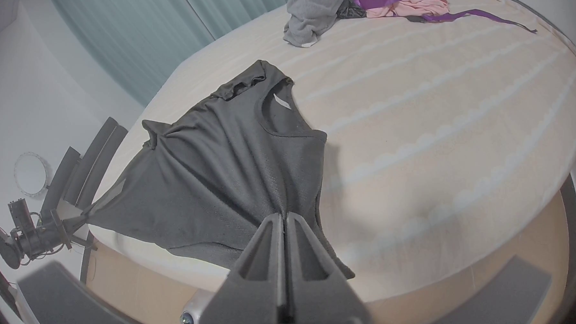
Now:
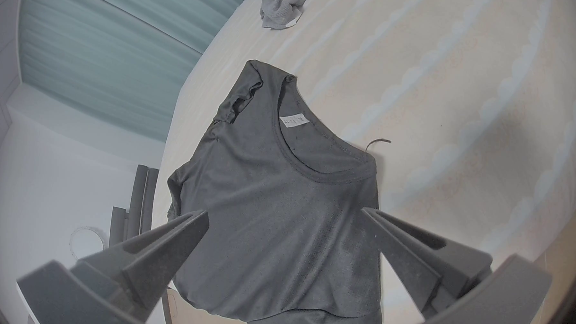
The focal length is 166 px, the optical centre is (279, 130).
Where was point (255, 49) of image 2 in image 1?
[268, 53]
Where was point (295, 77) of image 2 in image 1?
[293, 82]
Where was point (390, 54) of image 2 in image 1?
[368, 89]
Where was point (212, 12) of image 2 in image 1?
[239, 6]
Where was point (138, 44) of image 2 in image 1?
[161, 4]
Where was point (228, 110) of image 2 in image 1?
[227, 90]
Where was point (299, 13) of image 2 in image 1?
[315, 40]
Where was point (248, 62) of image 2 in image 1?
[259, 61]
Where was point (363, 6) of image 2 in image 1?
[364, 52]
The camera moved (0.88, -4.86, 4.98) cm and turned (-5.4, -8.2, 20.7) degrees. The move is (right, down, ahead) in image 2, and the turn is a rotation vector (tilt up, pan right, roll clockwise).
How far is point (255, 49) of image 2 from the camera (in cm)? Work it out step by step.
Match in image 1: (268, 53)
Lens distortion: too large to triangulate
Estimated depth ≈ 41.0 cm
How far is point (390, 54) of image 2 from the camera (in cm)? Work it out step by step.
Match in image 1: (368, 89)
Lens distortion: too large to triangulate
Estimated depth ≈ 15.3 cm
